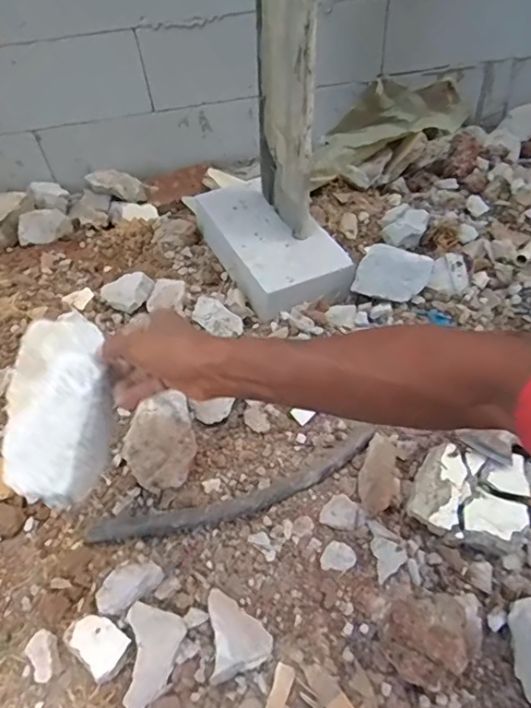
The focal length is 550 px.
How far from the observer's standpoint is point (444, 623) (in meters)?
0.676

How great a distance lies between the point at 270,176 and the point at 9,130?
71.7 cm

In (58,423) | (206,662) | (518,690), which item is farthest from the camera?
(206,662)

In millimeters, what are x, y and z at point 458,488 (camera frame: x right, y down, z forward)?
(280, 193, 793)

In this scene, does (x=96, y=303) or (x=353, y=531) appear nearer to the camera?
(x=353, y=531)

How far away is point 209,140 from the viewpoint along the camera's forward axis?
4.800 feet

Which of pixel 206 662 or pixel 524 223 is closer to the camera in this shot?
pixel 206 662

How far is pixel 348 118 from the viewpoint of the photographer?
1.524 metres

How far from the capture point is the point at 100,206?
1434mm

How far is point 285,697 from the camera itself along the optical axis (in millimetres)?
694

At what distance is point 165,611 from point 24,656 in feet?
0.632

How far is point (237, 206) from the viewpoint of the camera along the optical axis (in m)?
1.204

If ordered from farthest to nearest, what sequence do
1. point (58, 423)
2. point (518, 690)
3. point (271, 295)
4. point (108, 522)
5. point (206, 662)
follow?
point (271, 295) > point (108, 522) > point (206, 662) > point (518, 690) > point (58, 423)

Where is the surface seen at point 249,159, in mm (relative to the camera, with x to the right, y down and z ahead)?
(-45, -548, 1512)

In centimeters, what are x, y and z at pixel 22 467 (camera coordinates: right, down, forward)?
(-23.9, 11.1, 55.2)

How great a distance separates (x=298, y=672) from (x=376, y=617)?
0.123m

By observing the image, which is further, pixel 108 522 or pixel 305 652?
pixel 108 522

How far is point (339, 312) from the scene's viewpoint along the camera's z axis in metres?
1.070

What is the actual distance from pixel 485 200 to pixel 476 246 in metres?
0.200

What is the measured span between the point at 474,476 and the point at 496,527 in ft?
0.266

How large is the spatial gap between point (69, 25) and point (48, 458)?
45.03 inches

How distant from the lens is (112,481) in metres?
0.911

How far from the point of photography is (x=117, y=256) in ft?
4.129
